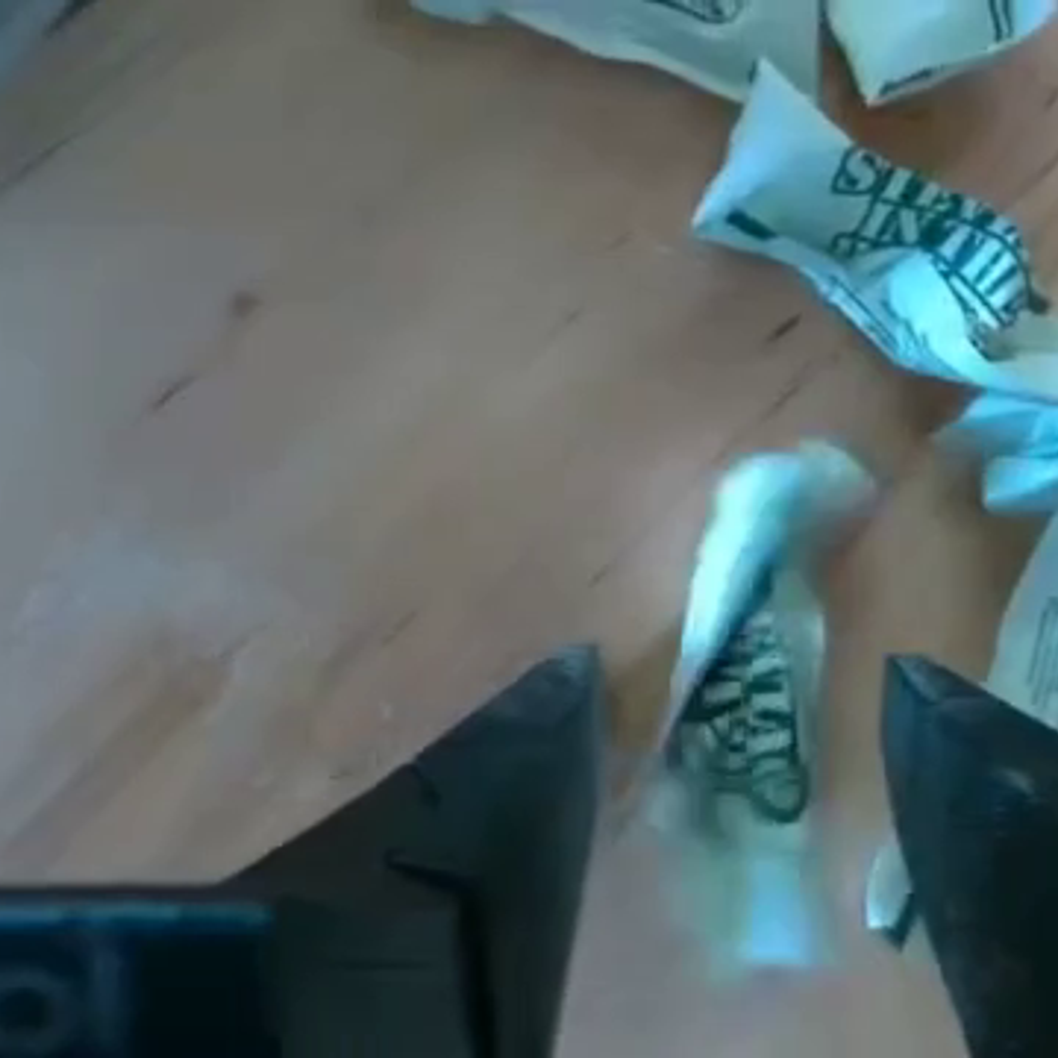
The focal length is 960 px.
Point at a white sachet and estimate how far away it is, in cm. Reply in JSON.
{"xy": [903, 248], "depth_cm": 10.9}
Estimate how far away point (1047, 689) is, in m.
0.118
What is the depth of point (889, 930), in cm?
12.0
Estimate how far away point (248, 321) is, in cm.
9.7
